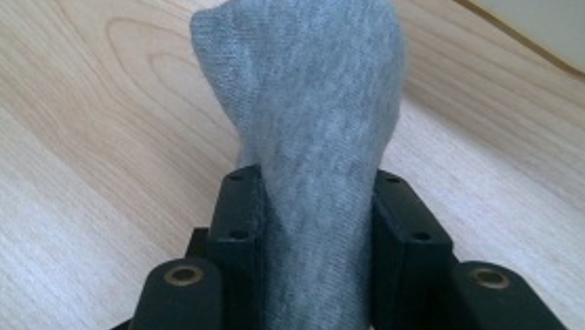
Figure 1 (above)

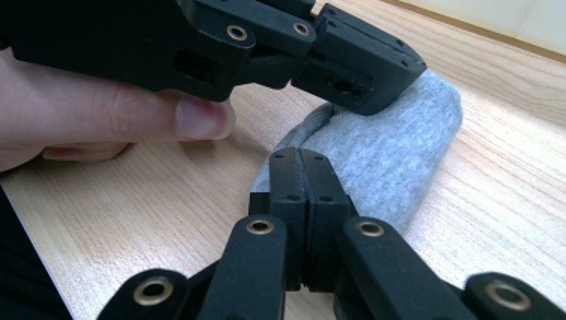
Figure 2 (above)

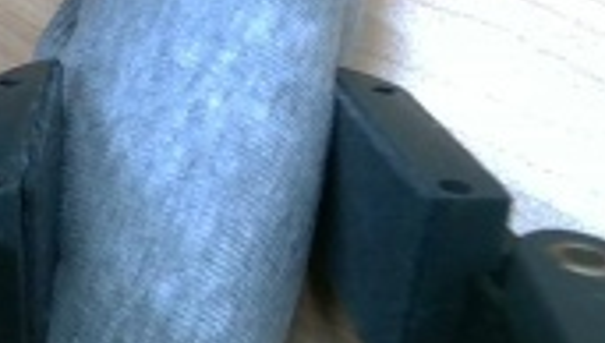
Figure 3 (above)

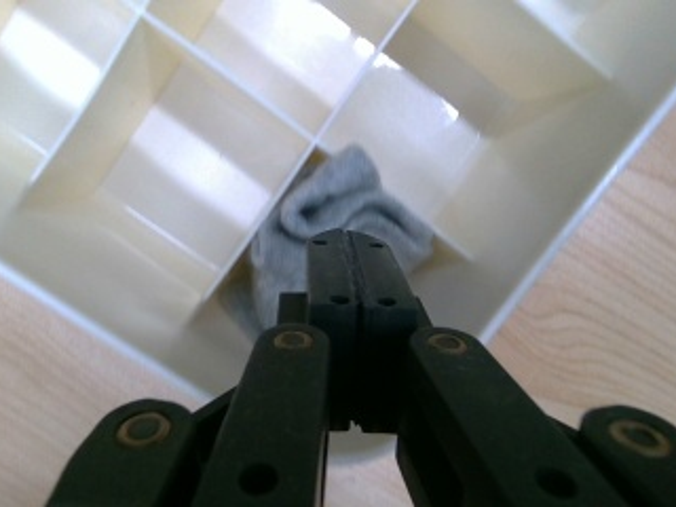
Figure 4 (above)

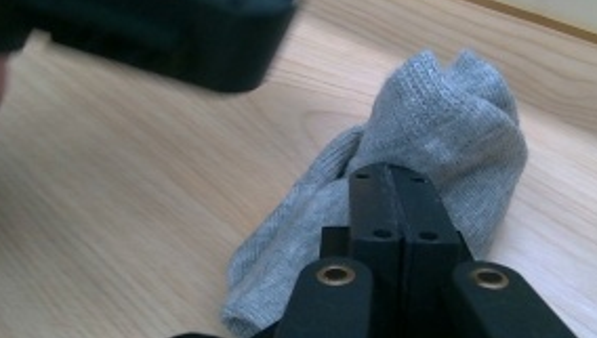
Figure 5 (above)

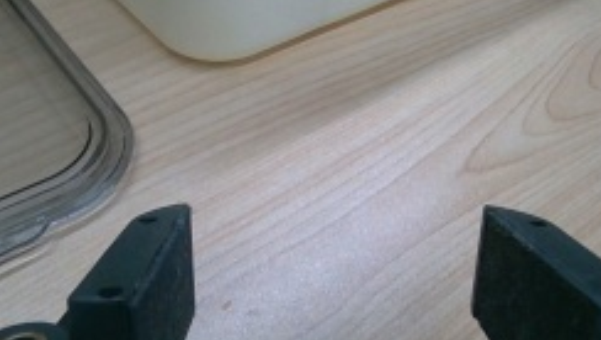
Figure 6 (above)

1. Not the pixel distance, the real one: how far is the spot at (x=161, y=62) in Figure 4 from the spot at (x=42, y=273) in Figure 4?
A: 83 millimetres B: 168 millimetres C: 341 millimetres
A
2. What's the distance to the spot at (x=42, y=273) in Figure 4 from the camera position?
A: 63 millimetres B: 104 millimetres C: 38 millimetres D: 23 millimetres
B
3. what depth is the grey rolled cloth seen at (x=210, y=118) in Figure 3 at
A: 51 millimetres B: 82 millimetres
B
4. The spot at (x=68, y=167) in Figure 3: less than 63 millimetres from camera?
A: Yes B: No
B
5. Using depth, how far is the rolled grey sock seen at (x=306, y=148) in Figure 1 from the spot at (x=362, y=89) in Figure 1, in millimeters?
15 millimetres
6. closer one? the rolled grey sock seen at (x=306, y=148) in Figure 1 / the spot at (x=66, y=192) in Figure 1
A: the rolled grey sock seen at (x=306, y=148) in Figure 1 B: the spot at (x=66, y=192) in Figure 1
A
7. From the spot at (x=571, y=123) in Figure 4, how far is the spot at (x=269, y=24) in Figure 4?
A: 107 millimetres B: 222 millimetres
A
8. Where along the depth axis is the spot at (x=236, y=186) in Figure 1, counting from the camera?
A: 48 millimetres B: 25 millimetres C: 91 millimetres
C
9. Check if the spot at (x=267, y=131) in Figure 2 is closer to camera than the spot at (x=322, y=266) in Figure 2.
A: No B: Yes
A
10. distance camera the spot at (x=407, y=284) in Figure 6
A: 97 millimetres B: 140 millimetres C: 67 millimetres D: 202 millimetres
B
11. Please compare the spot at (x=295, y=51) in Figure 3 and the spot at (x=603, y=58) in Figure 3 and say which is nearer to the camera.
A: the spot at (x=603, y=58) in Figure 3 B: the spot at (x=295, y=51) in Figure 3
B
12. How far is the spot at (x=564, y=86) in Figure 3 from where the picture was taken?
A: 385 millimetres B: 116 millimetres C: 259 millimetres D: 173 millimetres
B
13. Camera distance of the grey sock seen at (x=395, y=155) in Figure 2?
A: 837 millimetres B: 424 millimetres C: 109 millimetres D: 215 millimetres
C
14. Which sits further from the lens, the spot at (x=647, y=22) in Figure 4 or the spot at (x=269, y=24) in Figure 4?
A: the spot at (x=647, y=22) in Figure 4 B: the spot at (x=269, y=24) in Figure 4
B
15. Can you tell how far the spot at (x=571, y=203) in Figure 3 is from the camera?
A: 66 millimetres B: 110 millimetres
B
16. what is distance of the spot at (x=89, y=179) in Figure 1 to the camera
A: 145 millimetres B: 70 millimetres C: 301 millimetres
A
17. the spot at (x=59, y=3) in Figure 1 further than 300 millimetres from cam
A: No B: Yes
A
